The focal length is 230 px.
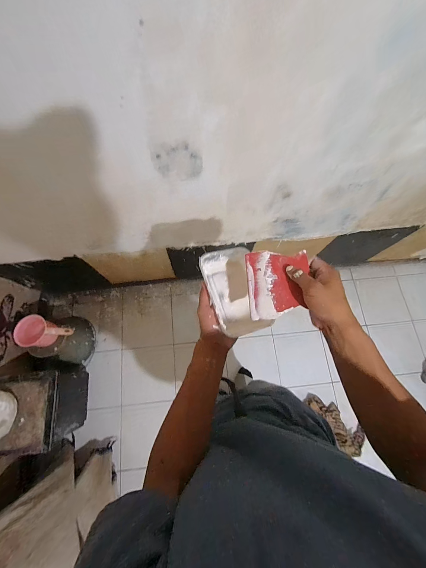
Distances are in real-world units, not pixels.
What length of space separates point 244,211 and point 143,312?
910 mm

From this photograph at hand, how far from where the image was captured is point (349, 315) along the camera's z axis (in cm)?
35.1

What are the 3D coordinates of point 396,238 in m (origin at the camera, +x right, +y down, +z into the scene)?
(0.959, -0.237, 1.220)

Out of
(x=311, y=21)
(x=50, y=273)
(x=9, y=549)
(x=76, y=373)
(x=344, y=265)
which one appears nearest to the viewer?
(x=311, y=21)

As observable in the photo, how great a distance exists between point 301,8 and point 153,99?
0.864ft

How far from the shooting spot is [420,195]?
2.804 ft

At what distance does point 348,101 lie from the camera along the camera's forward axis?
47.5cm

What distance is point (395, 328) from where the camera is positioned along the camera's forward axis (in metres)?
1.46

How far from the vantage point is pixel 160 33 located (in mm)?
349

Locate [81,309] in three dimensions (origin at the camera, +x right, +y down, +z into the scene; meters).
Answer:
(-0.796, 0.156, 1.408)

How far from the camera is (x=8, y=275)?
44.41 inches

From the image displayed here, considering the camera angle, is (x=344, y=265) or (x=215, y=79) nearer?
(x=215, y=79)

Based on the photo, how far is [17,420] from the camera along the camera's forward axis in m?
0.87

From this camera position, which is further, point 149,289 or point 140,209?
point 149,289

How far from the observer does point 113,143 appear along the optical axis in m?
0.52

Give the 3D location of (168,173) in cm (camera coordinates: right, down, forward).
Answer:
(-11.6, -29.1, 61.4)

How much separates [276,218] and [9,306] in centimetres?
128.9

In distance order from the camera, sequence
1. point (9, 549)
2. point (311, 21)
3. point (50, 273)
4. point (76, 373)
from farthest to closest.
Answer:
point (50, 273) → point (76, 373) → point (9, 549) → point (311, 21)

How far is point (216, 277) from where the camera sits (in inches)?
19.50

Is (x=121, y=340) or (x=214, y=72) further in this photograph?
(x=121, y=340)

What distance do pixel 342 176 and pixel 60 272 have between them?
4.894 feet

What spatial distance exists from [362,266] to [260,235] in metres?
0.94

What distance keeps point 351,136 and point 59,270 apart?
1524mm
